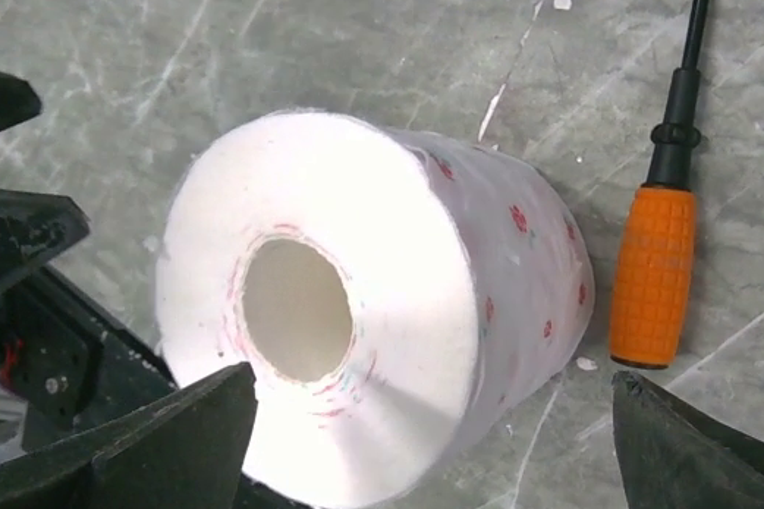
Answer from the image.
<question>In a mirror-image copy of this picture, where would the white paper towel roll at x=374, y=267 be relative to the screwdriver at x=659, y=231: right or left?
1: left
2: right</question>
<answer>2</answer>
<question>Does nudging the screwdriver at x=659, y=231 toward the right edge of the picture mean closing in on the white paper towel roll at x=374, y=267 sideways?
1: yes
2: no</question>
<answer>2</answer>
